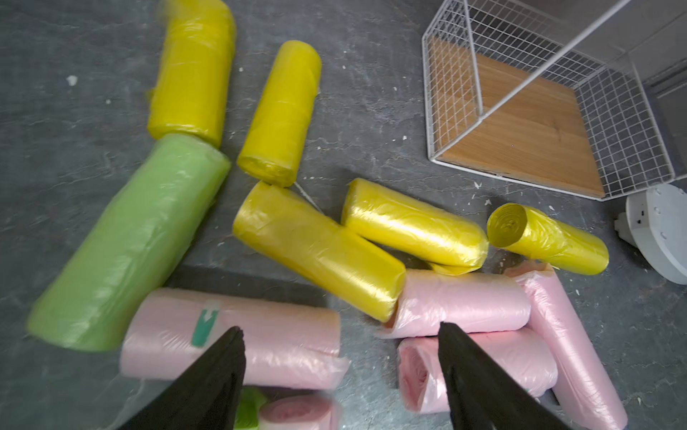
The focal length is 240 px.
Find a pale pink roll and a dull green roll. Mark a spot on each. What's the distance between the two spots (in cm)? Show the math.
Pale pink roll: pixel (278, 335), depth ≈ 16.2 cm
Dull green roll: pixel (129, 242), depth ≈ 15.6 cm
Offset in the image plane ≈ 11.2 cm
Depth offset = 16.2 - 15.6 = 0.6 cm
Distance = √(offset in the image plane² + depth offset²) = √(11.2² + 0.6²) = 11.2 cm
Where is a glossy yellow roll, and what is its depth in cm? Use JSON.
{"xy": [319, 249], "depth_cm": 18.6}
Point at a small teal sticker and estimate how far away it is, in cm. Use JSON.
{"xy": [206, 321], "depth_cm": 15.5}
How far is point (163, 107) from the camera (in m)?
0.188
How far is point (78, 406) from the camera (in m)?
0.160
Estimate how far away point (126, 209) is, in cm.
15.9
